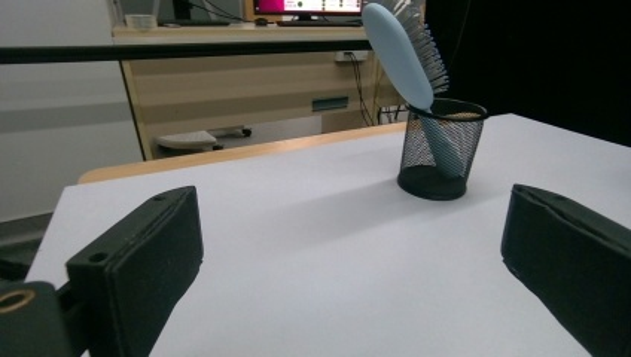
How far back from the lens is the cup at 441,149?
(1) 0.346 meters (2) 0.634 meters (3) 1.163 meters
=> (1)
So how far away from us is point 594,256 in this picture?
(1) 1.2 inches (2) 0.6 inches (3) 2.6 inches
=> (3)
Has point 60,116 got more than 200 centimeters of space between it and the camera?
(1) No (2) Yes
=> (1)
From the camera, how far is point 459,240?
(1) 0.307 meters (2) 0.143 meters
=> (1)
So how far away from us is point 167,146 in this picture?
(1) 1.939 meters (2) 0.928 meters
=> (1)
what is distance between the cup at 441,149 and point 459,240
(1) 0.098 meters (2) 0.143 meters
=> (1)
